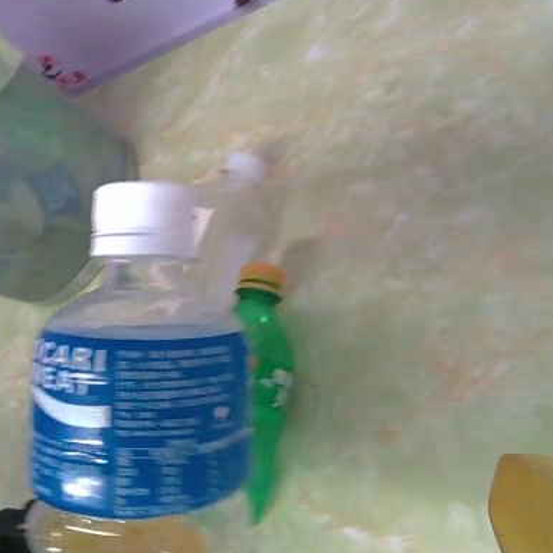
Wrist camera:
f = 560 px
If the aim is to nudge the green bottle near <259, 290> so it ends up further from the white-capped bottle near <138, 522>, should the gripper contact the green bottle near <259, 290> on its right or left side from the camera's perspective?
left
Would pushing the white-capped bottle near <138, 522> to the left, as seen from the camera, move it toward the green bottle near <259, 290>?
no
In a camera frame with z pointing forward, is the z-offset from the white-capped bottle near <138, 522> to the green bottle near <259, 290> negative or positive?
positive
